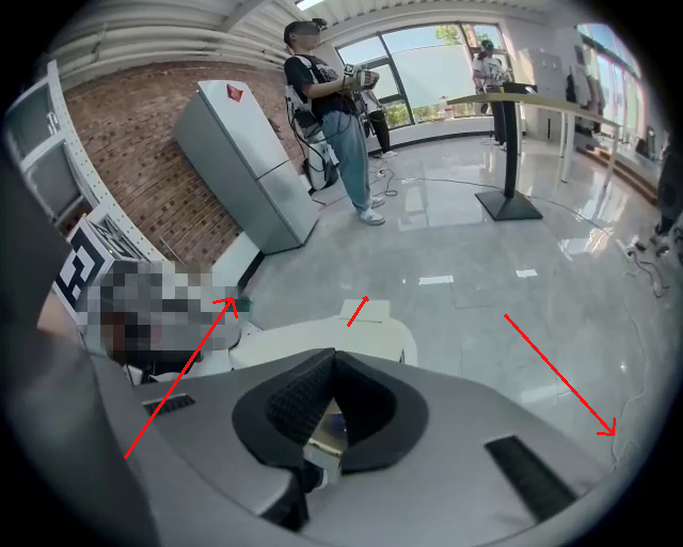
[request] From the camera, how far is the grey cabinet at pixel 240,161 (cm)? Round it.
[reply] 87 cm
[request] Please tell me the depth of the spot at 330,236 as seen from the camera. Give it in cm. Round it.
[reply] 135 cm
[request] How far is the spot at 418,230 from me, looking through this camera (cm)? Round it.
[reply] 96 cm
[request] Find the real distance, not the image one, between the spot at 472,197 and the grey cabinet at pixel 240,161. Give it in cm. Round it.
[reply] 169 cm
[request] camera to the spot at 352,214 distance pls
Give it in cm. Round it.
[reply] 146 cm
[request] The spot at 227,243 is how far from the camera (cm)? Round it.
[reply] 132 cm
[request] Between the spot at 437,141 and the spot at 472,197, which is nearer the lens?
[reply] the spot at 472,197
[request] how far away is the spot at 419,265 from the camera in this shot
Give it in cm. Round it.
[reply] 79 cm
